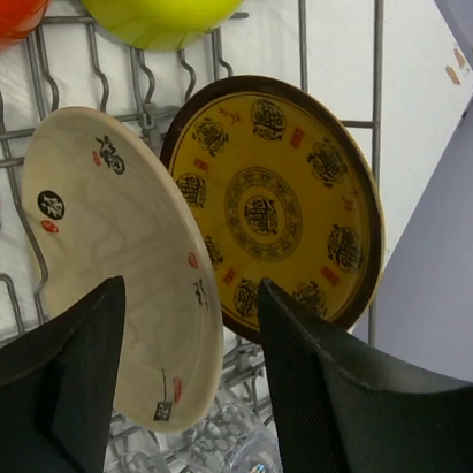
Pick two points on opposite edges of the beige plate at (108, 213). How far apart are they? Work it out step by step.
Real size ~ 14.6 cm
Edges: (91, 110), (158, 431)
Size in the image = sqrt((158 - 91)**2 + (431 - 110)**2) = 328 px
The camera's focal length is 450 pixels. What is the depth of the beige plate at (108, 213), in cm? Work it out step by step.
Depth = focal length * real size / size in the image = 450 * 14.6 / 328 = 20.0 cm
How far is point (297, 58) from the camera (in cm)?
33.5
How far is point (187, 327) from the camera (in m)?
0.183
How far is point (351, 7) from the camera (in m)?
0.356
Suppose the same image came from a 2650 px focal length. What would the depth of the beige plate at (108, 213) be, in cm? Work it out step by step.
Depth = focal length * real size / size in the image = 2650 * 14.6 / 328 = 118.0 cm
